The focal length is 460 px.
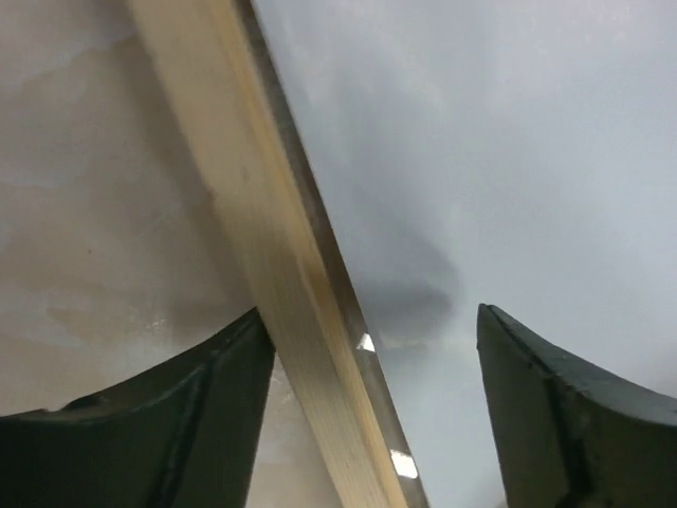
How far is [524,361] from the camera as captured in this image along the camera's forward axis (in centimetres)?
9.7

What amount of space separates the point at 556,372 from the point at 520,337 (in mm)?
22

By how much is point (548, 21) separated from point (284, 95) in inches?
3.42

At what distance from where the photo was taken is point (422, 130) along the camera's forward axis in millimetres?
141

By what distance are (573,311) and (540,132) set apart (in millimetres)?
72

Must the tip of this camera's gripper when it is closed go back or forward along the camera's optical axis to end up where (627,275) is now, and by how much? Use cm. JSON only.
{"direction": "forward", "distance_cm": 2.1}

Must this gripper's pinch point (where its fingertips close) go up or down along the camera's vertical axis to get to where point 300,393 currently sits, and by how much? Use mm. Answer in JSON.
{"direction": "down", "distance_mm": 24}

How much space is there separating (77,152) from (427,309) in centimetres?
11.7

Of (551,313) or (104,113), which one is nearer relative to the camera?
(104,113)

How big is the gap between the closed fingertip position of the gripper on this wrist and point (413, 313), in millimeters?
19

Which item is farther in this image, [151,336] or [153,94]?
[151,336]

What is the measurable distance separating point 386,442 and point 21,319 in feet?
0.424

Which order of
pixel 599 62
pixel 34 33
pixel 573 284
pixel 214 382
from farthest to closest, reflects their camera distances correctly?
pixel 573 284 > pixel 599 62 > pixel 34 33 > pixel 214 382

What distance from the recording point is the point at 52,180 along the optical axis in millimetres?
129

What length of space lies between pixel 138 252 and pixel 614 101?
0.162 meters

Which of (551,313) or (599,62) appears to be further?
(551,313)

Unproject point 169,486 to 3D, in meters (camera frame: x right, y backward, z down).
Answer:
(-0.027, -0.074, 0.037)

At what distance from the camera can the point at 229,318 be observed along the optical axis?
15.2 centimetres

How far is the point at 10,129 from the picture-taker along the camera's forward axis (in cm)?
12.3

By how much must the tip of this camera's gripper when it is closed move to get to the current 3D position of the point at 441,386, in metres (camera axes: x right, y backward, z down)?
(0.028, -0.026, 0.032)

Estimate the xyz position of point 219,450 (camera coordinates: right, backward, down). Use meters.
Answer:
(-0.025, -0.096, 0.041)

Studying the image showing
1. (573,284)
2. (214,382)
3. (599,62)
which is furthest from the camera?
(573,284)

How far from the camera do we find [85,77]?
0.403 feet

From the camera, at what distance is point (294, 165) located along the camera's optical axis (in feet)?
0.453

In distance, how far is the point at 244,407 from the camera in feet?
0.375

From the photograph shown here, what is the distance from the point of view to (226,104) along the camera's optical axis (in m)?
0.119

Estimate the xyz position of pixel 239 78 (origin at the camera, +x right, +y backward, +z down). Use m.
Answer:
(-0.025, -0.119, -0.045)
